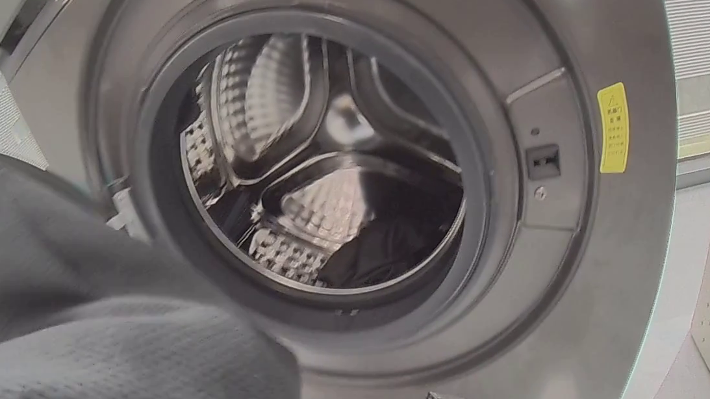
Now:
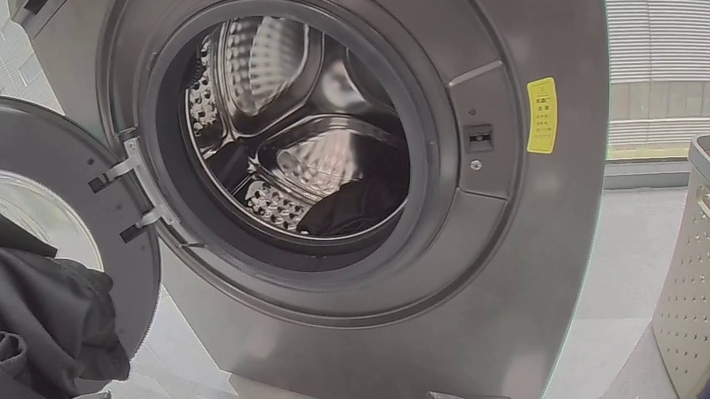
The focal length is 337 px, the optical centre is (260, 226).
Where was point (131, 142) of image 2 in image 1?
[122, 195]
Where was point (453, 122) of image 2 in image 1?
[513, 145]
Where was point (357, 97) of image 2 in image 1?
[367, 132]
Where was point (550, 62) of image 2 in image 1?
[615, 65]
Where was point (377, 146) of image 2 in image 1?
[388, 183]
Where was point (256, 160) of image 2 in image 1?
[260, 207]
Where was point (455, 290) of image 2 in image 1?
[513, 338]
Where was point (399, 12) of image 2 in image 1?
[443, 17]
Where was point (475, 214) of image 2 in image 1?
[539, 250]
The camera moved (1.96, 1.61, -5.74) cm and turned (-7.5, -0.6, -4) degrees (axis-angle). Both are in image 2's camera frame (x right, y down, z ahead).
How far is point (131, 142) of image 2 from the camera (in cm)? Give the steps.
Same point in image 1: (122, 195)
Lens distortion: small
Without the rotation = (122, 195) rotated by (7.5, 0.6, 4) degrees = (127, 140)
Parallax in x = 127 − 131 = -4 px, too small to triangulate
Estimated depth ≈ 41.0 cm
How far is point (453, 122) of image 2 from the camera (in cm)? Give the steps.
Same point in image 1: (513, 145)
Lens distortion: too large to triangulate
Estimated depth ≈ 22.9 cm
